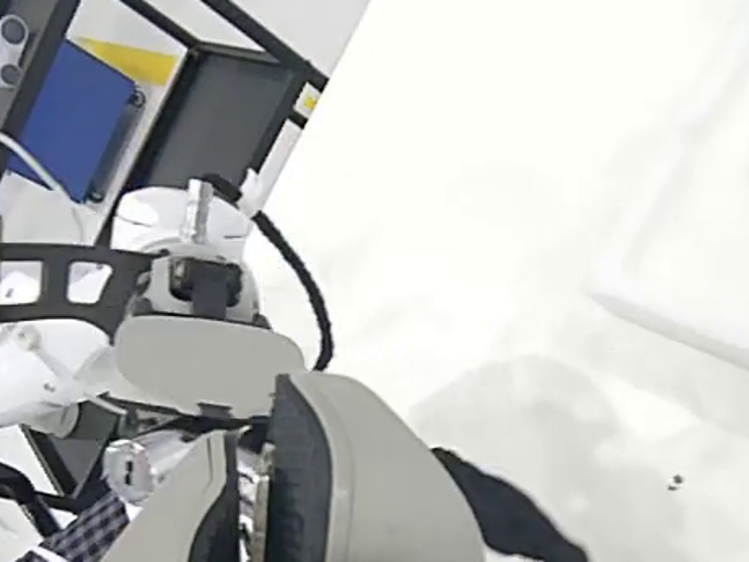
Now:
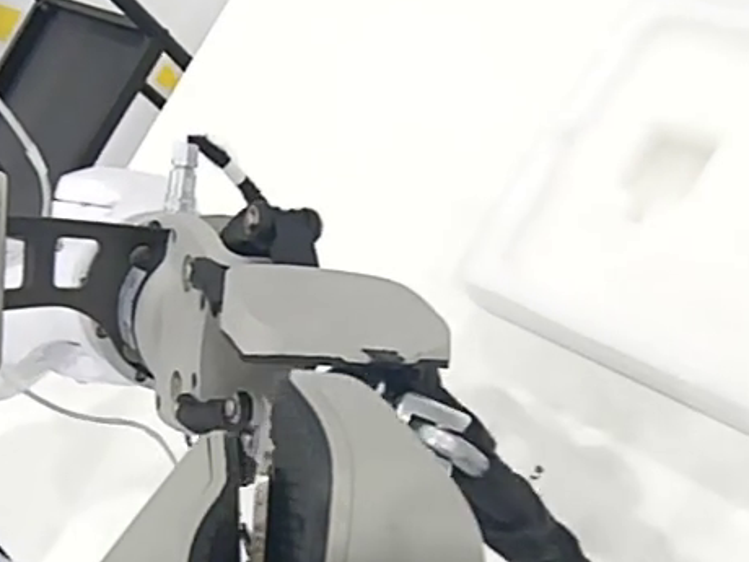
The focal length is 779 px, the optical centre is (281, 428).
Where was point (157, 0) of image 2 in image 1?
[295, 35]
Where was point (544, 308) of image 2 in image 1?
[674, 312]
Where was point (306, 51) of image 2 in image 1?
[431, 72]
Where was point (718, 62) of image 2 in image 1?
out of view
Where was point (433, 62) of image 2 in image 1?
[556, 69]
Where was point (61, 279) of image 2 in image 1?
moved
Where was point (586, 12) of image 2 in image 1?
out of view
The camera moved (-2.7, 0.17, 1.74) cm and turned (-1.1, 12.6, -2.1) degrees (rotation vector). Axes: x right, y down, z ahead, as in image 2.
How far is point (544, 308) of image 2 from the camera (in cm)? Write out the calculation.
Match in image 1: (674, 312)
Lens distortion: too large to triangulate
Estimated depth ≈ 43.0 cm
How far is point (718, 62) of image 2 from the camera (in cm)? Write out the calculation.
Match in image 1: out of view, so can't triangulate
Estimated depth ≈ 42.1 cm
